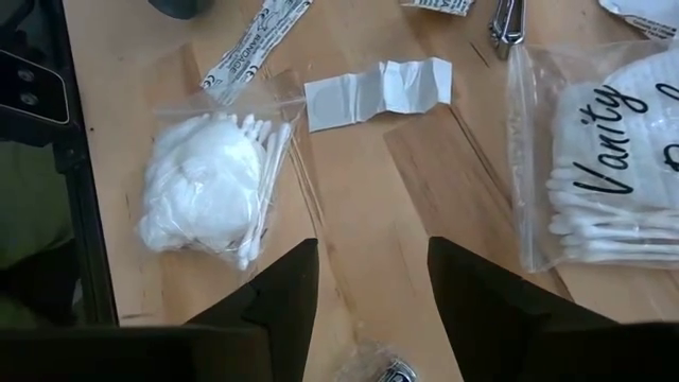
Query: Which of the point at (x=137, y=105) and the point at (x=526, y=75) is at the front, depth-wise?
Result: the point at (x=526, y=75)
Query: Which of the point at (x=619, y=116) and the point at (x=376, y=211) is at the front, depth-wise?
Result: the point at (x=619, y=116)
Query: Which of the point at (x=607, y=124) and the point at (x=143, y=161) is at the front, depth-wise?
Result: the point at (x=607, y=124)
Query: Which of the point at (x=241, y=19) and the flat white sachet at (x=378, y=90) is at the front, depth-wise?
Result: the flat white sachet at (x=378, y=90)
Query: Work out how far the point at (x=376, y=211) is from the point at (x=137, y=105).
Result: 177 mm
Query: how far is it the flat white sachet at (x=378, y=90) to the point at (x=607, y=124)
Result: 99 mm
